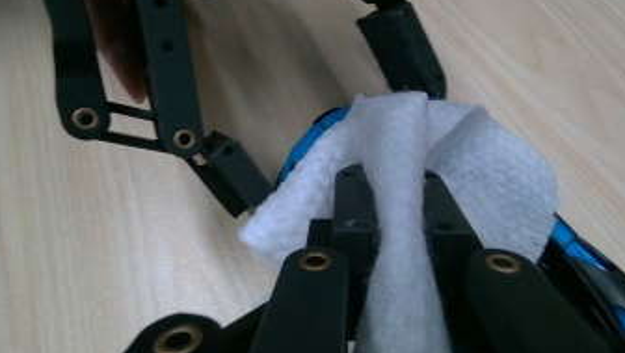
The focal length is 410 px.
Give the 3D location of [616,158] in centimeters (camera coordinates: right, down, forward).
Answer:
(11.9, -0.7, 14.9)

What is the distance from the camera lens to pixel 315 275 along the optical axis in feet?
0.211

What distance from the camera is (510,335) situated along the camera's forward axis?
5.0 cm

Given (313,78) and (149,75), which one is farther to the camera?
(313,78)

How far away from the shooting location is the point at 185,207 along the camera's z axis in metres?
0.154

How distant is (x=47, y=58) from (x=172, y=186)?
0.098 meters

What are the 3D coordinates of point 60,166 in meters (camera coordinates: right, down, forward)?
(-0.099, -0.004, 0.166)

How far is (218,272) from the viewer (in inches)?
5.56

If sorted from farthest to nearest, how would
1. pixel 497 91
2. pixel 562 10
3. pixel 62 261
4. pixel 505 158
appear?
pixel 562 10 > pixel 497 91 > pixel 62 261 > pixel 505 158

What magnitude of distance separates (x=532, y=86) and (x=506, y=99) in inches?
0.58

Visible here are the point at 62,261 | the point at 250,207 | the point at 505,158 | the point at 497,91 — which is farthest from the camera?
the point at 497,91

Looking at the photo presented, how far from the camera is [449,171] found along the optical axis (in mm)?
102

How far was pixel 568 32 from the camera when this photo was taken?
181mm

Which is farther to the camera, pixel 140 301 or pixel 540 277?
pixel 140 301

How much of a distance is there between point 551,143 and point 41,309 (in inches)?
7.61

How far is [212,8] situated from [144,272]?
132mm

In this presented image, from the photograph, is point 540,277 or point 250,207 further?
point 250,207

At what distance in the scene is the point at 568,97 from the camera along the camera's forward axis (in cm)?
16.4

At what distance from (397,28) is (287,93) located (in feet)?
0.186

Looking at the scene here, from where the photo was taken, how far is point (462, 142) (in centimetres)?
9.7

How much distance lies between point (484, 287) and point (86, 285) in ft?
0.438

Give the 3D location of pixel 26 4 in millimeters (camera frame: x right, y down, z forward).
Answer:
(-145, -88, 214)

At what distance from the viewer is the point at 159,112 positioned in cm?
10.6
